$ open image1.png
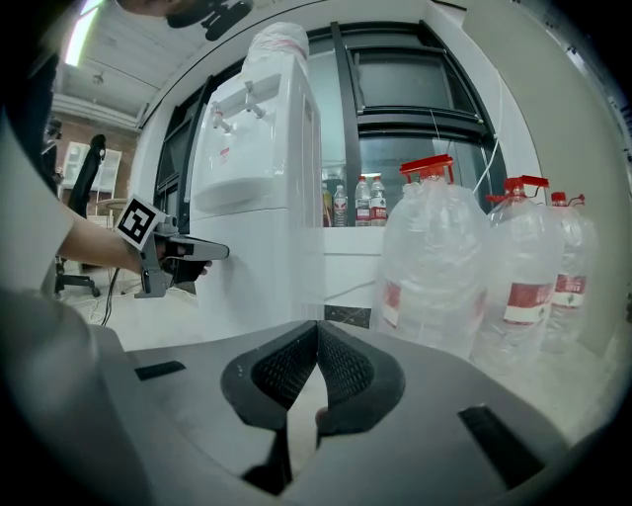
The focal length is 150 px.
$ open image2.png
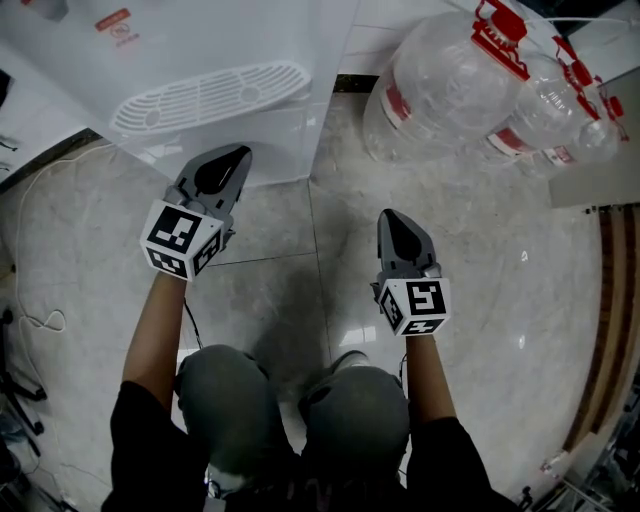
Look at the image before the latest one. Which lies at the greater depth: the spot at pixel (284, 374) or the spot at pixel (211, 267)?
The spot at pixel (211, 267)
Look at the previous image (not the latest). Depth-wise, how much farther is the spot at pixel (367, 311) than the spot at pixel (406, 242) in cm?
Approximately 21.9 cm
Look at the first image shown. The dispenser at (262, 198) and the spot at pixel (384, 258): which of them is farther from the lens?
The spot at pixel (384, 258)
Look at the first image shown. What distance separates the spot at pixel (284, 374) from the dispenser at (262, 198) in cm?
Approximately 26.1 cm
